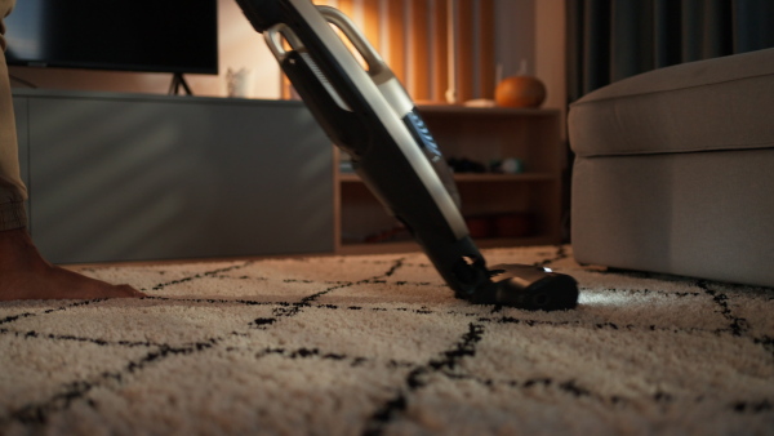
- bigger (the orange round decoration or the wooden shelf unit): The wooden shelf unit.
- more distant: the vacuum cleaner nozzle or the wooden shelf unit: The wooden shelf unit.
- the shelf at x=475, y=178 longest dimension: 0.7 m.
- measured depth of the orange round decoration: 3.6 m.
